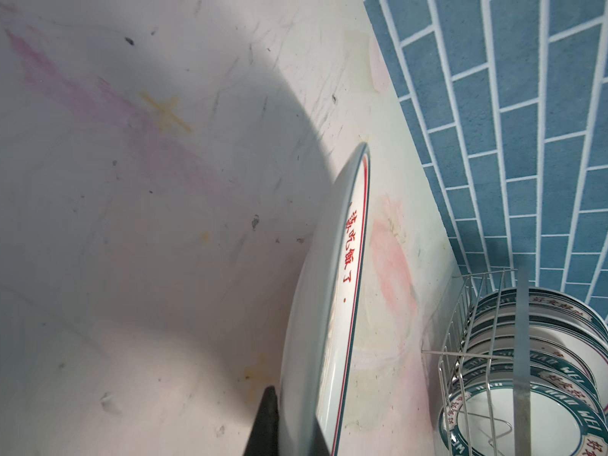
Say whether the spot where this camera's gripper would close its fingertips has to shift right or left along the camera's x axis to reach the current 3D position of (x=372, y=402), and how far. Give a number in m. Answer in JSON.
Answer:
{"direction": "right", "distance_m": 0.077}

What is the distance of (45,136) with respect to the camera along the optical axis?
81mm

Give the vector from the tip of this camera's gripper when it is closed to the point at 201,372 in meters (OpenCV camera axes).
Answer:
(-0.041, 0.007, 0.026)

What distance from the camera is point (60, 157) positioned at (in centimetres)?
8.3

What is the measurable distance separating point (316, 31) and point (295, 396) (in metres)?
0.23

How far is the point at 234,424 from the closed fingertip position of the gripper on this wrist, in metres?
0.06

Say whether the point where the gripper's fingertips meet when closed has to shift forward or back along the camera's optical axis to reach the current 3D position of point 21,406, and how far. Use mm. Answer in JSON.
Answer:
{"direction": "back", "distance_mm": 20}

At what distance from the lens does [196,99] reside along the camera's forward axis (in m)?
0.13

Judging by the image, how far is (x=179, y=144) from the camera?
4.61 inches

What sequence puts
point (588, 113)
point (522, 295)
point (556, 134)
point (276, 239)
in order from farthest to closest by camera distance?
point (522, 295) → point (556, 134) → point (588, 113) → point (276, 239)

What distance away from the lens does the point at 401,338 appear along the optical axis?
1.043 ft

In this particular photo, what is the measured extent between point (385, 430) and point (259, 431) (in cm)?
27.8

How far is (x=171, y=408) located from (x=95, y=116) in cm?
11.6

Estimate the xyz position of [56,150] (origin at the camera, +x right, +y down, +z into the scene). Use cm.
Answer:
(-8.5, -2.5, 8.3)

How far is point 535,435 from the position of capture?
0.36 meters

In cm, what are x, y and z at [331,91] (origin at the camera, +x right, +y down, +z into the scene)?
(2.1, -10.4, 22.2)

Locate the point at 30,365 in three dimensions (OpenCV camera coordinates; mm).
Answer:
(-88, 41, 72)

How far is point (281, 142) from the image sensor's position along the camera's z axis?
17.2 centimetres

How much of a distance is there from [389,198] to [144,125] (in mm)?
261

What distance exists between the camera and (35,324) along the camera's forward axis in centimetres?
7.4

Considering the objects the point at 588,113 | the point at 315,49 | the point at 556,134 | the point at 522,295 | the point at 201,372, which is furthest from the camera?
the point at 522,295

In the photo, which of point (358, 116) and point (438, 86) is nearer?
point (358, 116)

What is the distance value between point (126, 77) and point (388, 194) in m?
0.26

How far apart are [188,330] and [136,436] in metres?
0.04

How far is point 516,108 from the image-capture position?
0.35 metres

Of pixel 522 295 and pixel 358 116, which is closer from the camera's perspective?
pixel 358 116

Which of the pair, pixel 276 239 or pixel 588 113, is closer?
pixel 276 239
